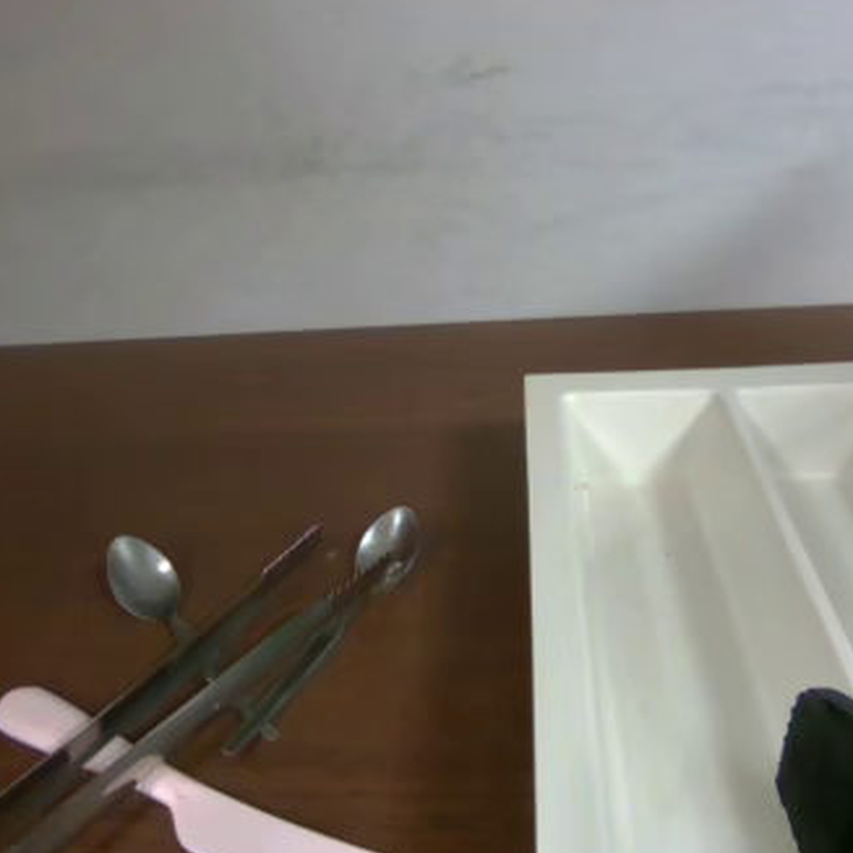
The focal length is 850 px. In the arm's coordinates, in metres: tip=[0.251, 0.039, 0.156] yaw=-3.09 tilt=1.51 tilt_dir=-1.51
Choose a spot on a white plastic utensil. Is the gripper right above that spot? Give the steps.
White plastic utensil: at (233, 833)
Where the gripper would land: below the picture
Error right in the picture ≈ -0.068 m
Error up in the picture ≈ 0.108 m
Picture right, in the arm's axes = (cos(yaw), sin(yaw)) = (cos(-3.09), sin(-3.09)) = (-0.999, -0.052)
Picture up, in the arm's axes = (-sin(yaw), cos(yaw)) = (0.052, -0.999)
Move = error right × picture right + error up × picture up = -0.068 × (-0.999, -0.052) + 0.108 × (0.052, -0.999) = (0.074, -0.104) m
New position = tip + move = (0.251, 0.039) + (0.074, -0.104) = (0.325, -0.065) m
Length of the move = √(0.074² + (-0.104)²) = 0.128 m
Lined up (within 0.02 m)? 0.128 ≥ 0.02, so no
